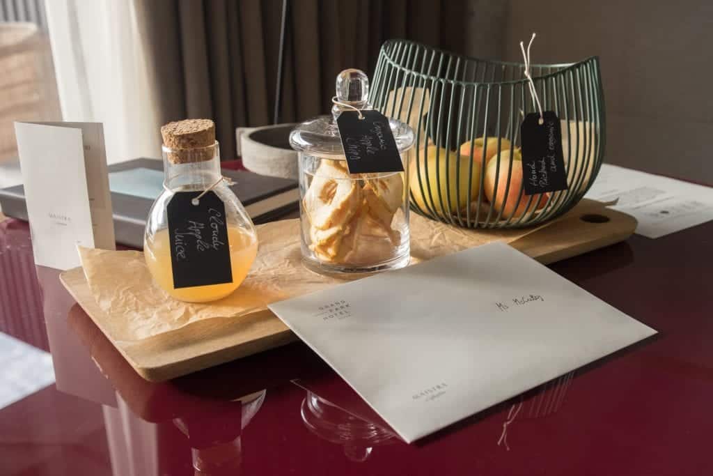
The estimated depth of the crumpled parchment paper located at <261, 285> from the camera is 93.7 centimetres.
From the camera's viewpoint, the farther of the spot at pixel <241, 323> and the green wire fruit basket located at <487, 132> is the green wire fruit basket located at <487, 132>.
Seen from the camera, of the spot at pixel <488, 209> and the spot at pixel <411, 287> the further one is the spot at pixel <488, 209>.
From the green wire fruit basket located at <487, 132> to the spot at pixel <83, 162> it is 38.9 centimetres.
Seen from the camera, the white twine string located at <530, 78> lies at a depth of 98.5 centimetres.
